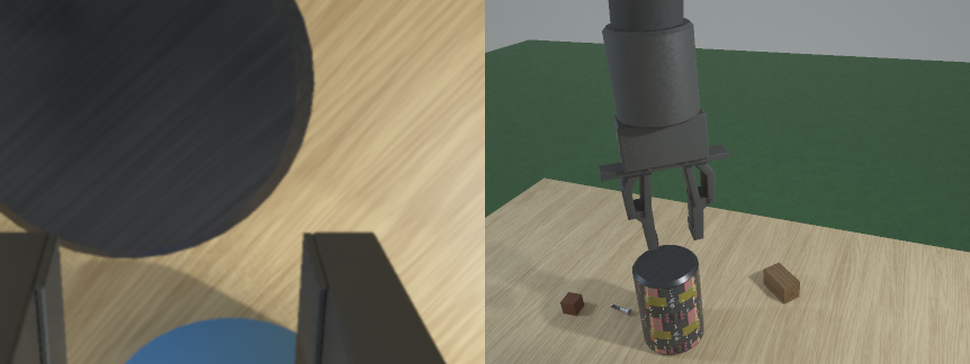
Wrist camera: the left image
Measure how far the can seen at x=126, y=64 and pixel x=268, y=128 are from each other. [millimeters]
30 mm
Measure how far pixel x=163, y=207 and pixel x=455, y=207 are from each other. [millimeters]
157 mm
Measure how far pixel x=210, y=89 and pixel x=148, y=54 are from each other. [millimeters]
13 mm
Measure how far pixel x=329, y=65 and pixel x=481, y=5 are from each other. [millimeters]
49 mm
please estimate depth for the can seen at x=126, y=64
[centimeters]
16.2 cm
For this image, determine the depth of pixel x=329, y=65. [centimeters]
28.1 cm
